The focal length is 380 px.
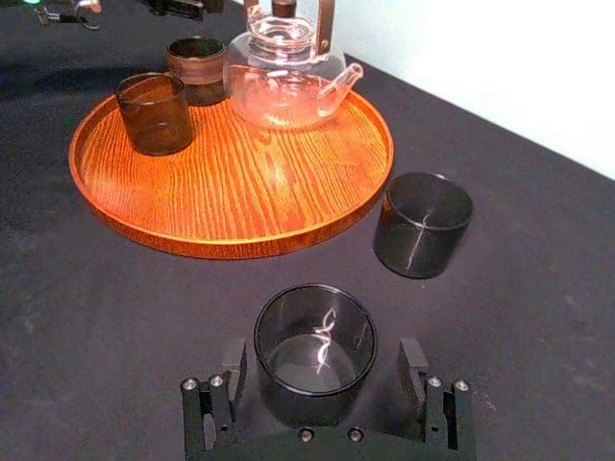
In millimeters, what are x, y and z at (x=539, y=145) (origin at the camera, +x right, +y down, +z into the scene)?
(274, -109, 448)

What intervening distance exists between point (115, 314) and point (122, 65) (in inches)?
16.75

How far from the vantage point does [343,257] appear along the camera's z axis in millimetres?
311

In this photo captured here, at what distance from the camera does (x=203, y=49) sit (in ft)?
1.53

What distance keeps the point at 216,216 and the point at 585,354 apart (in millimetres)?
300

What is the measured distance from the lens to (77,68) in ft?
1.72

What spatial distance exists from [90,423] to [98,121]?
1.092ft

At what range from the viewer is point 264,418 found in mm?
222

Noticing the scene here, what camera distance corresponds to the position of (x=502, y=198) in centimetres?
37.7

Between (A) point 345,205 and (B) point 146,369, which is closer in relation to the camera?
(B) point 146,369

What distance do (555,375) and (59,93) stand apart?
0.59 m

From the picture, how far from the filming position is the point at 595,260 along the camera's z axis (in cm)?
32.4

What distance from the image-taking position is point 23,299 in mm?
268

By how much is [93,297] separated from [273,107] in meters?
0.26

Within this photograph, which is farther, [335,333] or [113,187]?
[113,187]

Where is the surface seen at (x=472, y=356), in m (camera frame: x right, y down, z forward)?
(0.111, 0.082, 0.256)

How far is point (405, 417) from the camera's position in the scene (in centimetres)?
22.7

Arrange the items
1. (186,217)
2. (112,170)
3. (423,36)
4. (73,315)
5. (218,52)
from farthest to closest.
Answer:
(423,36) > (218,52) > (112,170) > (186,217) > (73,315)

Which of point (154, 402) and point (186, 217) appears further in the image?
point (186, 217)

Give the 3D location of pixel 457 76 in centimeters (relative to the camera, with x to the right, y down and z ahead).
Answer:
(19.6, -21.2, 49.7)

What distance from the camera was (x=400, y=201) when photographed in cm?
31.6

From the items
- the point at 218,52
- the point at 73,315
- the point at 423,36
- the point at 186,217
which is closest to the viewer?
the point at 73,315

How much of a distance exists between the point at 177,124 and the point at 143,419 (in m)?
0.27
